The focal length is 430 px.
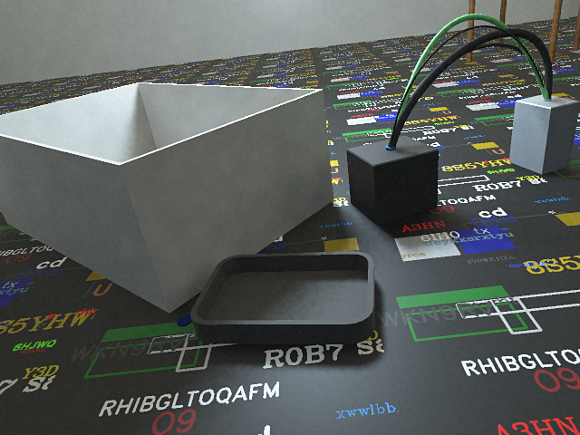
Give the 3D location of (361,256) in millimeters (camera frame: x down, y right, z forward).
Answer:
(56, 103, 613)

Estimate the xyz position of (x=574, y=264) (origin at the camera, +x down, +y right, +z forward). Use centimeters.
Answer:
(6.5, 39.6, 57.2)

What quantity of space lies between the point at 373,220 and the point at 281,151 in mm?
202

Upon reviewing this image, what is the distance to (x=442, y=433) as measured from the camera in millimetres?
386

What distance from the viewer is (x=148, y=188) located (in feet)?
1.788

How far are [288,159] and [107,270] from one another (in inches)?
13.42

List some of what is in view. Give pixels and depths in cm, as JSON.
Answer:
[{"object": "tray", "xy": [288, 298], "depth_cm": 59.4}]

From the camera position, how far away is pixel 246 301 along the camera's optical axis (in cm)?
60.3

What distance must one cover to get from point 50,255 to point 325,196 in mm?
523

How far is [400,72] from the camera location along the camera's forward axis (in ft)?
6.746

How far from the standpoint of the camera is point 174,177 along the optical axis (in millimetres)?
570

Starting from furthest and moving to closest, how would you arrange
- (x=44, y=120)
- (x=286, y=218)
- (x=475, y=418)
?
1. (x=44, y=120)
2. (x=286, y=218)
3. (x=475, y=418)

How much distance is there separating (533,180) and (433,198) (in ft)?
0.763

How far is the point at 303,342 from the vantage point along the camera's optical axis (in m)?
0.514

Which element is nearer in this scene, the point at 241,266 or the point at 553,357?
the point at 553,357

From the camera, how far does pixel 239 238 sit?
68.4 centimetres

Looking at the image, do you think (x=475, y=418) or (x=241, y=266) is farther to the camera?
(x=241, y=266)

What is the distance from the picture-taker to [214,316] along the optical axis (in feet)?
1.912
